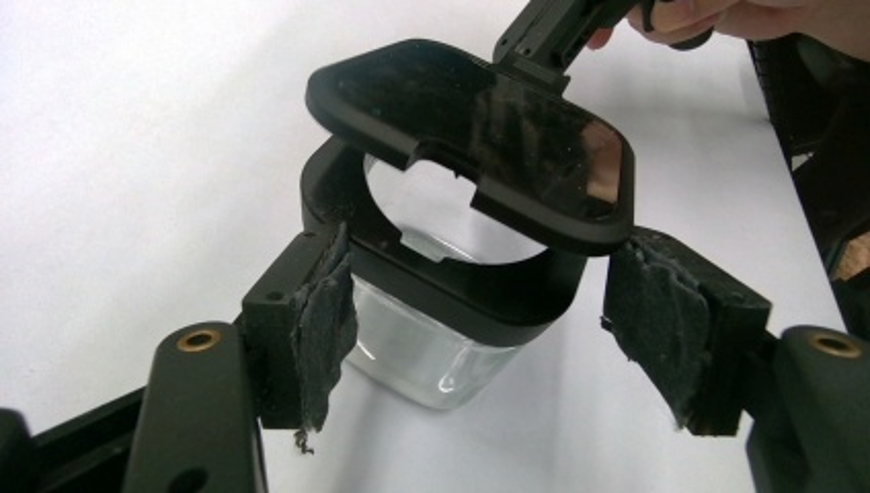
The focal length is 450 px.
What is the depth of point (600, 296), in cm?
20.9
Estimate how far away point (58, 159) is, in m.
0.192
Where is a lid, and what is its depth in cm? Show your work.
Pixel: (415, 101)
Endpoints: (342, 62), (630, 211)
Span in pixels = √((630 − 342)² + (211 − 62)²) = 324 px
Physical span ≈ 7.3 cm
Depth = focal length × physical span / span in pixels = 450 × 7.3 / 324 = 10.1 cm
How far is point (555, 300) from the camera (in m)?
0.114
